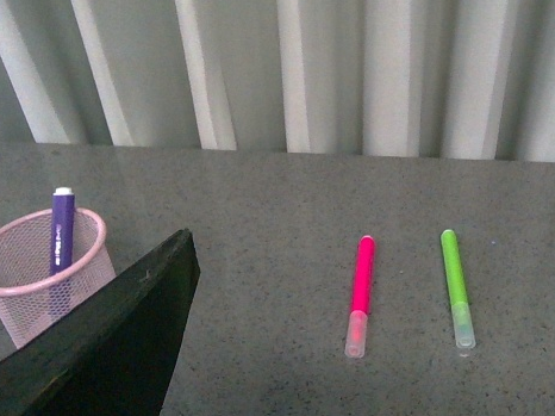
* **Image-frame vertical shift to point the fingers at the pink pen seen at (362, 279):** Down
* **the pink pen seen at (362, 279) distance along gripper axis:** 236 mm
